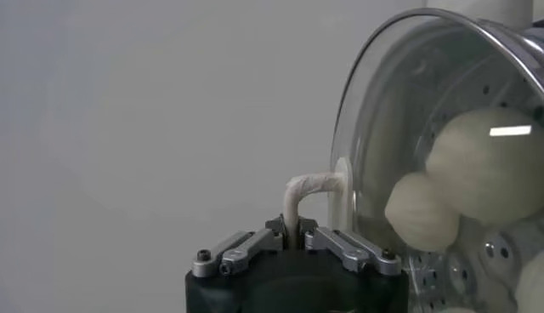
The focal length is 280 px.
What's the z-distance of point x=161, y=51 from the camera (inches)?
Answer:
About 20.2 in
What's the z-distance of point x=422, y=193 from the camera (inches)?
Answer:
About 9.5 in
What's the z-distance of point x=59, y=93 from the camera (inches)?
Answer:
About 19.9 in
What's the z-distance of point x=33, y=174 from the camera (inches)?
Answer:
About 20.2 in
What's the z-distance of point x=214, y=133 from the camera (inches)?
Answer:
About 21.0 in
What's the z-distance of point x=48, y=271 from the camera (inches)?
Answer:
About 20.7 in
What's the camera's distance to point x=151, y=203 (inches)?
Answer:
About 20.9 in
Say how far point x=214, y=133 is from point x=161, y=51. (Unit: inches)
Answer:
About 7.0 in
